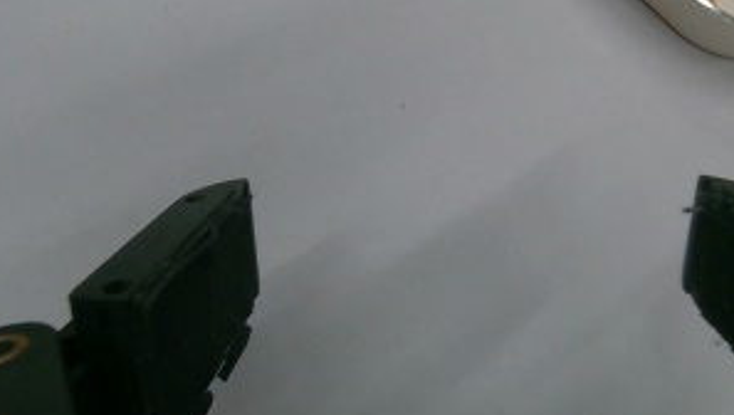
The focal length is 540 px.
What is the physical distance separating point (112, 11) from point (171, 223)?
0.340ft

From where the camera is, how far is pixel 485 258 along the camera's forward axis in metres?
0.129

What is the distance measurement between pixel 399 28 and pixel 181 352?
115 millimetres

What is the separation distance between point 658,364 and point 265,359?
88 millimetres

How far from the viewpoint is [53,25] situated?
0.151 metres

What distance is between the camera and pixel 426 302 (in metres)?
0.124

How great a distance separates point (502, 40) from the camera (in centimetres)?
15.5

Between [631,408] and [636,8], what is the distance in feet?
0.401

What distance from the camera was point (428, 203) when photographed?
134 mm

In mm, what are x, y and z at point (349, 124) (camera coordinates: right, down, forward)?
(-4, -22, 142)

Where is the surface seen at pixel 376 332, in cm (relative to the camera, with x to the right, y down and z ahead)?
(0.2, 2.8, 12.1)

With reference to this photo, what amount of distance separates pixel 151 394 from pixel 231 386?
5.2cm

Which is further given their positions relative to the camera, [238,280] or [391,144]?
[391,144]

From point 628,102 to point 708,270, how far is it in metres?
0.079

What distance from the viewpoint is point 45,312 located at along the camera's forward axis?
12.1 centimetres

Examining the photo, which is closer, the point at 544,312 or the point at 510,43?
the point at 544,312

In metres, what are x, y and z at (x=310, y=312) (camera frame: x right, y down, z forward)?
(-0.012, 0.023, 0.122)

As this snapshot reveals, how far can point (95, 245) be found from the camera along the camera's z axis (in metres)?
0.127

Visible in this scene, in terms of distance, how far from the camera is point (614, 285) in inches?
5.00

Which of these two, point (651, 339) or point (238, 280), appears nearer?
point (238, 280)

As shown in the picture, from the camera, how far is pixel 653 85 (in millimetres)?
151

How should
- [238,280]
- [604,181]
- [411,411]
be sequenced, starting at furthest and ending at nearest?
[604,181], [411,411], [238,280]

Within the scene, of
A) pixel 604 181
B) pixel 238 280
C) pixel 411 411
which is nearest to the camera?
pixel 238 280
